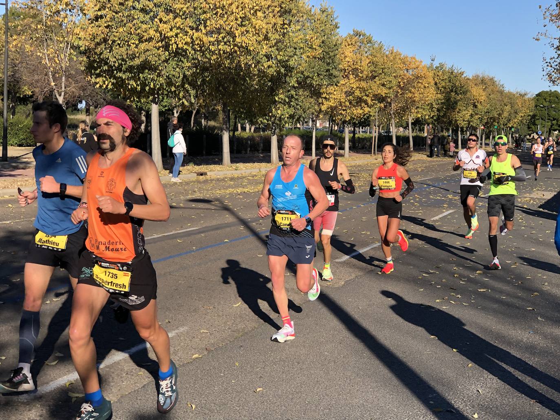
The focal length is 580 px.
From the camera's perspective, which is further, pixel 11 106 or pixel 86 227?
pixel 11 106

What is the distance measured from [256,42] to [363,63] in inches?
697

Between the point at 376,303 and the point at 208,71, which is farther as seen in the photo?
the point at 208,71

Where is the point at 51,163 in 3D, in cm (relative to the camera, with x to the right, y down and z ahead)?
(-170, -34, 430)

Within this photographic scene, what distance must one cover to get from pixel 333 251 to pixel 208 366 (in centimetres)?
518

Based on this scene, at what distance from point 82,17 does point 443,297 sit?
1951 cm

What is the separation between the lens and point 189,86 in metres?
24.6

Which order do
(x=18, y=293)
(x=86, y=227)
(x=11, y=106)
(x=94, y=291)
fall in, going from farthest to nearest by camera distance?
(x=11, y=106) → (x=18, y=293) → (x=86, y=227) → (x=94, y=291)

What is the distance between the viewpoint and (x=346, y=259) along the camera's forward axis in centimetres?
898

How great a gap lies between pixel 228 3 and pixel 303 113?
12.0 m

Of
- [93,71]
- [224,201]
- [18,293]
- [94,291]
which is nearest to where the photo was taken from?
[94,291]

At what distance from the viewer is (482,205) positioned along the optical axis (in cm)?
1698

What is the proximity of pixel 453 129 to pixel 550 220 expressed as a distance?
6539cm

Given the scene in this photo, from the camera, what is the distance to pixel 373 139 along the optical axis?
51812 millimetres

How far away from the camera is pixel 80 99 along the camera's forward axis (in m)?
41.9

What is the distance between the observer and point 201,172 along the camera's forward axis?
23750 mm

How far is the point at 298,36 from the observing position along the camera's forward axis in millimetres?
29344

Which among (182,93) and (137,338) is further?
(182,93)

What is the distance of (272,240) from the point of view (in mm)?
5426

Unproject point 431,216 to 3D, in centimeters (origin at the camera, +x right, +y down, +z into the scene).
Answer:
(374, 17, 1424)

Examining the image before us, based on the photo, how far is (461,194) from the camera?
11.4 metres

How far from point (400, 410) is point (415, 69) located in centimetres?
4933

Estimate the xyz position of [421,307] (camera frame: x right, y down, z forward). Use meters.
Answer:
(1.59, 1.10, 6.48)
